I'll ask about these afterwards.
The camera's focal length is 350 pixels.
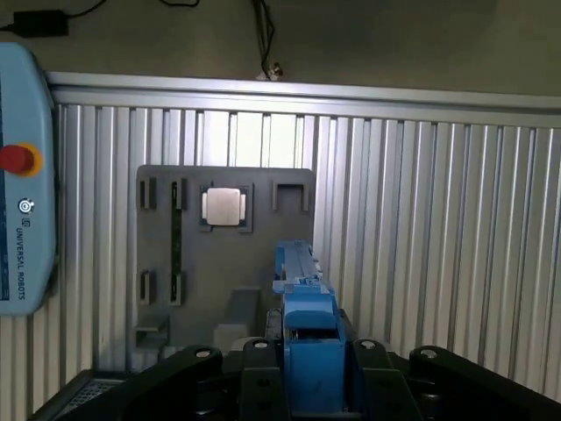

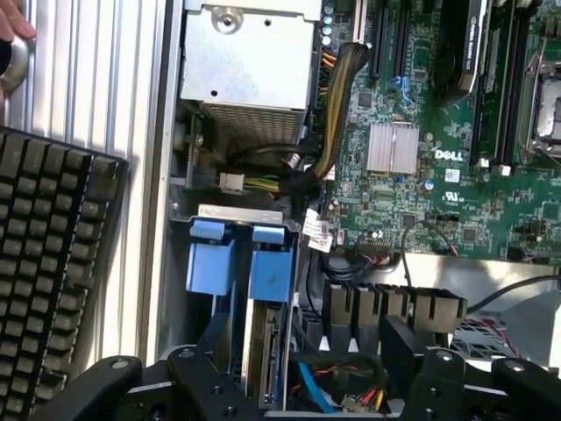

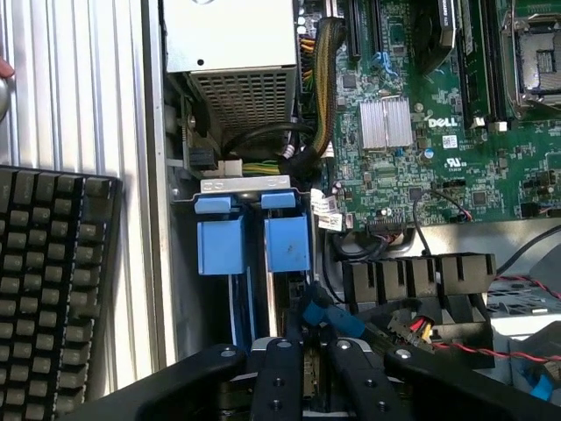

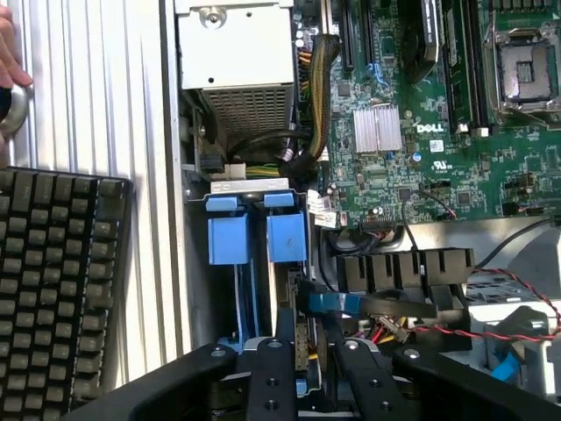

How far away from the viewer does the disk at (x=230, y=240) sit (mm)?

196

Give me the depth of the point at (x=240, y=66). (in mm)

191

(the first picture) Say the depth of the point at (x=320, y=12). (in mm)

1204

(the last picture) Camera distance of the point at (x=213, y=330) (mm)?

233

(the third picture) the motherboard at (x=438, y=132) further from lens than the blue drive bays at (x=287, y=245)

yes

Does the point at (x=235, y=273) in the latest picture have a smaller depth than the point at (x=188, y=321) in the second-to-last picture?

no

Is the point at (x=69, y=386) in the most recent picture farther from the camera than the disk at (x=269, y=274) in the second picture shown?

yes

